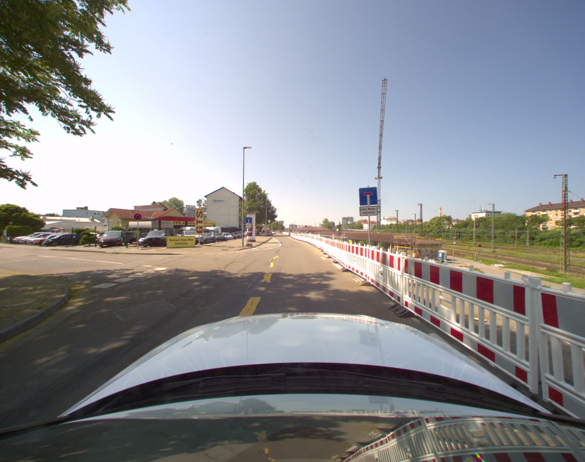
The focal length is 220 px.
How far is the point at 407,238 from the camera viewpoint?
50.9 meters

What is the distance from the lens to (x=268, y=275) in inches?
298

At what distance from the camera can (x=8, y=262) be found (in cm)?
1196

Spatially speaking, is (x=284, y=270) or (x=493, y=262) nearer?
(x=284, y=270)

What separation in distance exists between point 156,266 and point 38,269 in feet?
15.7

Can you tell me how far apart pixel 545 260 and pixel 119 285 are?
277 ft

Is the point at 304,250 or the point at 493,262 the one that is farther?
the point at 493,262

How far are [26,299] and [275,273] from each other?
5995mm

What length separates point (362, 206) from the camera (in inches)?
293

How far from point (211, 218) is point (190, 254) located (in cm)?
5505

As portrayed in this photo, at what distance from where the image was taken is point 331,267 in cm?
909

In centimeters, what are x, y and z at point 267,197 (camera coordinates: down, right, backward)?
(-1026, -964, -7165)

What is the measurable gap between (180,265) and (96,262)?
5316mm

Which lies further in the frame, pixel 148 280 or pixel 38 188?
pixel 38 188

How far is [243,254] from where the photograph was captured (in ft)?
51.2

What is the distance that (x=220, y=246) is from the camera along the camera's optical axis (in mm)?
21895

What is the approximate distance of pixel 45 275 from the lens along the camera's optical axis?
8.27 meters

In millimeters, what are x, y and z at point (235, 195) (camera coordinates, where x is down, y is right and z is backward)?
(-10695, -19415, -69495)

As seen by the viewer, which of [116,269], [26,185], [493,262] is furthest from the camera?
[493,262]

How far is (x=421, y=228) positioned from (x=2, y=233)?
10018 cm

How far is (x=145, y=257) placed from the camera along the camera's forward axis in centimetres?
1428

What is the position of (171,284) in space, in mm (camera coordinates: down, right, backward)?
(1594, -3725, -6507)

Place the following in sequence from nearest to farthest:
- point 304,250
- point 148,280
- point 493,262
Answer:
point 148,280
point 304,250
point 493,262
